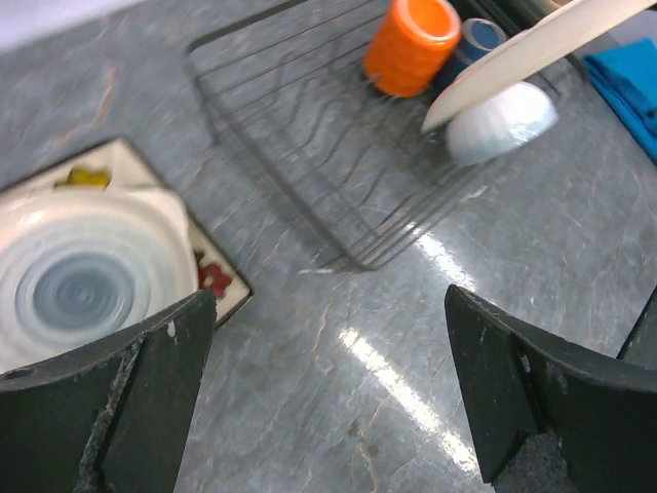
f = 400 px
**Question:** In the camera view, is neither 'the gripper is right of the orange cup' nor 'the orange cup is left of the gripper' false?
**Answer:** No

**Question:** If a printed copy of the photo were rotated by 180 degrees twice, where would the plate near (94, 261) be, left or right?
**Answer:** Left

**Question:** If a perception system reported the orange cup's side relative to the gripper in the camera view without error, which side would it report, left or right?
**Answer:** Right

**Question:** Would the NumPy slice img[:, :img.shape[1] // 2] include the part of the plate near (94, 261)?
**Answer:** Yes

